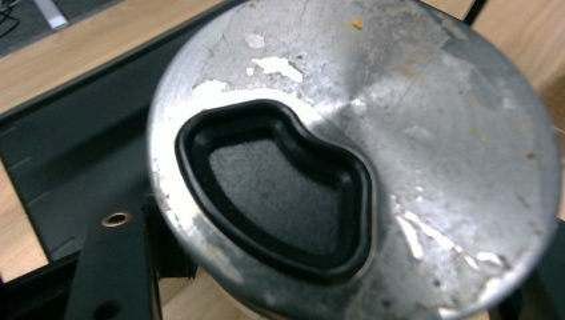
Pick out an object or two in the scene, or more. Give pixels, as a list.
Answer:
- worn metal lid (372, 132)

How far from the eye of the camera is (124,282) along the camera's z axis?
5.9 centimetres
